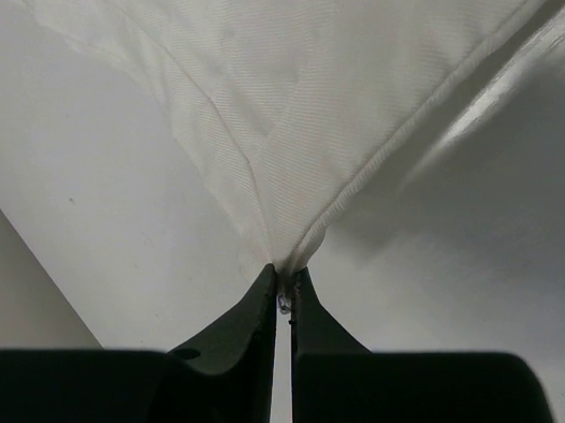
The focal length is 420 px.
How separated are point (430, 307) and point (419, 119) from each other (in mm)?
76

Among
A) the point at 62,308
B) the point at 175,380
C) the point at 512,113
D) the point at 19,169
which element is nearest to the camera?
the point at 175,380

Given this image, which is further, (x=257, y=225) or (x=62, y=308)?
(x=62, y=308)

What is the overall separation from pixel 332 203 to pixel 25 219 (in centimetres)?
38.6

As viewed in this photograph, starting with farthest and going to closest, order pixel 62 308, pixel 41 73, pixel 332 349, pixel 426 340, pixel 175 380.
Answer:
1. pixel 62 308
2. pixel 41 73
3. pixel 426 340
4. pixel 332 349
5. pixel 175 380

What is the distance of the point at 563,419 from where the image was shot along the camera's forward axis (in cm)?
14.7

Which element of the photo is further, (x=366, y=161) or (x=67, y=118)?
(x=67, y=118)

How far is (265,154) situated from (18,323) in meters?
0.434

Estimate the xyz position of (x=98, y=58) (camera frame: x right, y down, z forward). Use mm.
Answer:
(-103, -86, 242)

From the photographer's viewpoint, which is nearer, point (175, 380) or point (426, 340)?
point (175, 380)

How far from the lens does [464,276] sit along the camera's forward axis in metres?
0.150

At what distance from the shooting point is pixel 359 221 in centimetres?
16.9

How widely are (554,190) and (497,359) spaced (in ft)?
0.361

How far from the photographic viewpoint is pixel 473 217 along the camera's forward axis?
0.453 feet

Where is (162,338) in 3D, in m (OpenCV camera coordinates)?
(-0.095, 0.102, 0.339)

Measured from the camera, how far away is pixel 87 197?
323 mm

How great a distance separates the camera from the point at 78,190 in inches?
12.93

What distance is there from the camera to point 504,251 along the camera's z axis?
0.450 feet

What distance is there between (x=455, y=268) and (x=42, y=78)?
29.2 centimetres

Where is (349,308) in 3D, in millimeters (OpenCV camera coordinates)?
(31, 45, 195)

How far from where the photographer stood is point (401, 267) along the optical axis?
0.545 feet

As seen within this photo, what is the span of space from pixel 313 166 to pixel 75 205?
0.248m

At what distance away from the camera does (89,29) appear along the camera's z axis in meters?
0.237
